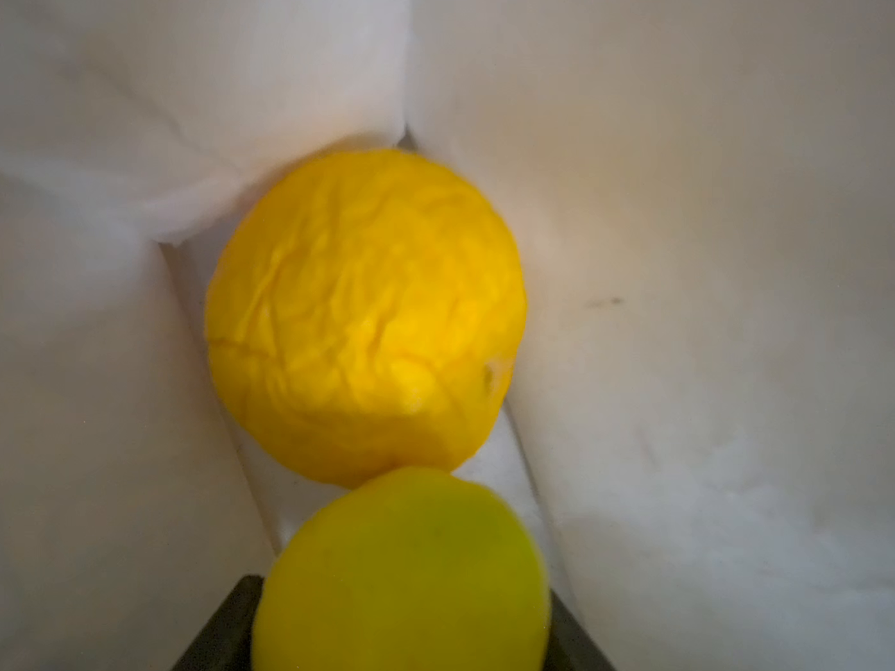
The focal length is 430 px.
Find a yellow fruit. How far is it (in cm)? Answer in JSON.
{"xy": [366, 299], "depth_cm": 7.1}
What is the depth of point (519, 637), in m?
0.069
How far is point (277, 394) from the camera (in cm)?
7.5
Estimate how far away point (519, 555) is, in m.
0.075
